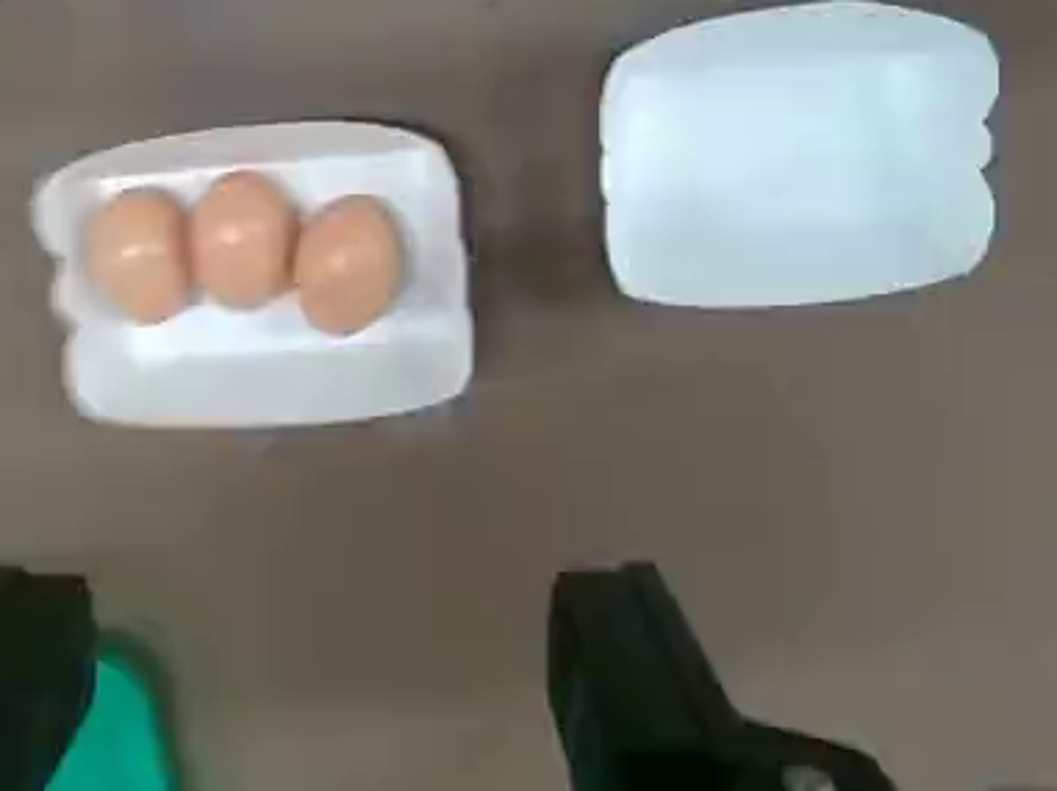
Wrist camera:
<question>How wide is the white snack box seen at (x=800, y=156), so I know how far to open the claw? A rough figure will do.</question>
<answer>about 15 centimeters</answer>
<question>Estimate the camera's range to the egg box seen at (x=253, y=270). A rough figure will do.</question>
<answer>about 44 centimeters</answer>
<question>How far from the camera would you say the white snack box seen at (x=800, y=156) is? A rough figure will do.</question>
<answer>about 44 centimeters</answer>
